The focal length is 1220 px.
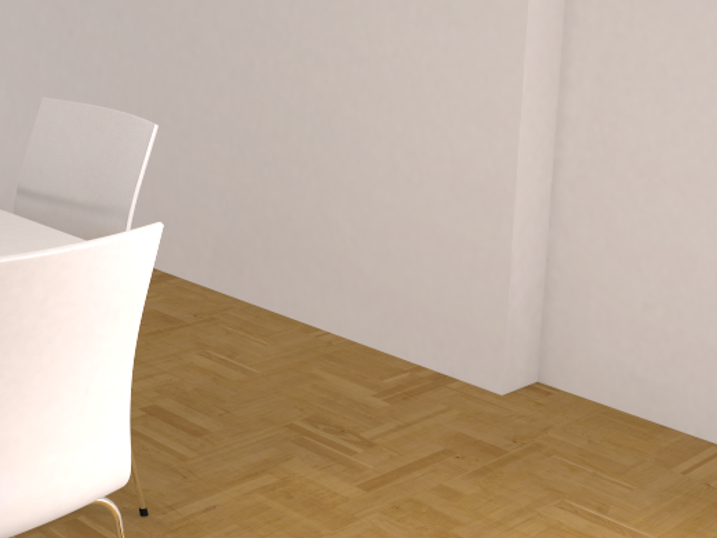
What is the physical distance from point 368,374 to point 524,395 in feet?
1.65

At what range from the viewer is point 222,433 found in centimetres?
347

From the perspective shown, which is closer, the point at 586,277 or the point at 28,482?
the point at 28,482

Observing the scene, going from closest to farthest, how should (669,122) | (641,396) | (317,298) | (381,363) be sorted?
(669,122) < (641,396) < (381,363) < (317,298)

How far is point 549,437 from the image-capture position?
11.5ft

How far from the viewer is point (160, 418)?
356 centimetres

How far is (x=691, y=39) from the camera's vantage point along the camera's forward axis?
3.32 metres

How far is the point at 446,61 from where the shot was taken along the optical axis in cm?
374

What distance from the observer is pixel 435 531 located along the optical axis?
9.70ft

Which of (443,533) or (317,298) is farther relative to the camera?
(317,298)

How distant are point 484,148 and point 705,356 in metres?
0.89

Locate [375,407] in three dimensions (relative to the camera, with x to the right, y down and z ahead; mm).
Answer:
(54, 407, 3684)

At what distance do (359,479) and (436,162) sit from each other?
1098mm

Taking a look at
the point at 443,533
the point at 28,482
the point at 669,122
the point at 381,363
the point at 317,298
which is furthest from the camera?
the point at 317,298

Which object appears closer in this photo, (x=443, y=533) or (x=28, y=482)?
(x=28, y=482)

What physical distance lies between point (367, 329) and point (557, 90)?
1.07 m

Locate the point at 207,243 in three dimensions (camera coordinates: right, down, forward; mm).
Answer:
(-574, -101, 4753)

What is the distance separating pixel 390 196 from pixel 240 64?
0.86 metres

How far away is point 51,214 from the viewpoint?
10.1 ft

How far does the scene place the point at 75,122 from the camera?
10.0 ft

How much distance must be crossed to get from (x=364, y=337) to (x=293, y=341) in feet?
0.80

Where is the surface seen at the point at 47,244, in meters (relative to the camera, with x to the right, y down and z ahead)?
(-0.63, -0.05, 2.55)

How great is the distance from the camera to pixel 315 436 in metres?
3.47
